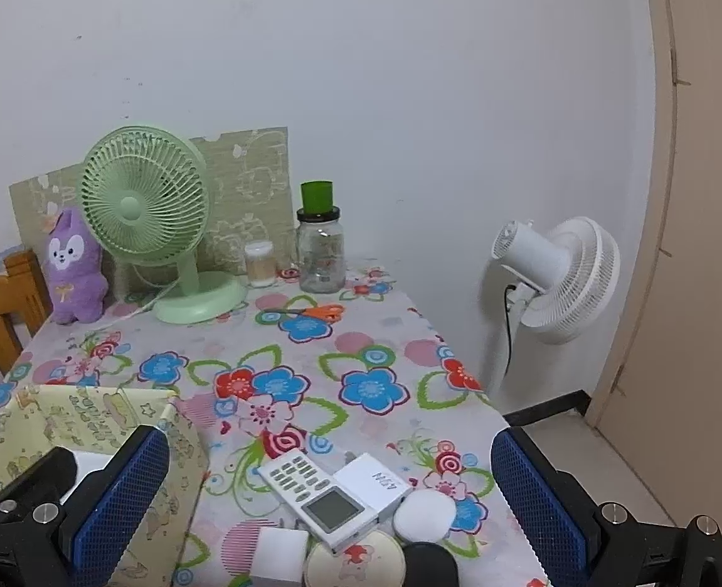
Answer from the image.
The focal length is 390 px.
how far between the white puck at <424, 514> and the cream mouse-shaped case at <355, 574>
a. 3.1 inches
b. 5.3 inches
a
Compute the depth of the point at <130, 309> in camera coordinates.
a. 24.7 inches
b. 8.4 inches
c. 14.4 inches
a
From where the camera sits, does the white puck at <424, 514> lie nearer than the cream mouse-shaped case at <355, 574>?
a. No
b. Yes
a
